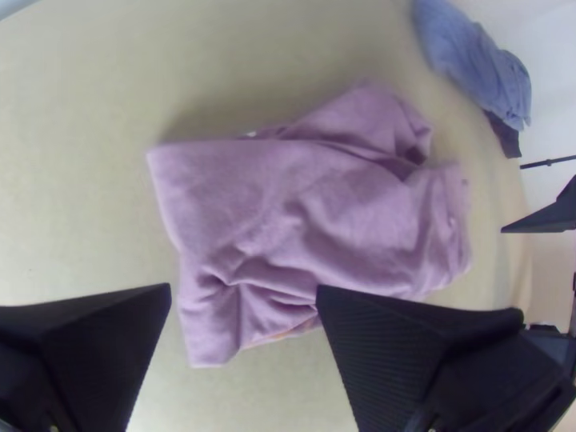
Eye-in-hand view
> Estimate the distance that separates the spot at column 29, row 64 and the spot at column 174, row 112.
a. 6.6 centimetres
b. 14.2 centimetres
b
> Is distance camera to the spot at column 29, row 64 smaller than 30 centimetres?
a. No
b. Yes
b
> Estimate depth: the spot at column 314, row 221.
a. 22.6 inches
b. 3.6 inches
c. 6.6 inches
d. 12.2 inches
c
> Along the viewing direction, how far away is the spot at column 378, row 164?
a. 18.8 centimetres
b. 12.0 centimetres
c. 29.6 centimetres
a
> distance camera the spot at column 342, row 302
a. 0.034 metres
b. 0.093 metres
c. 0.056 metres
b
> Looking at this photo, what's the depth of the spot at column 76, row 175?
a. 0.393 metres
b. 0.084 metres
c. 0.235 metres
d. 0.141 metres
d
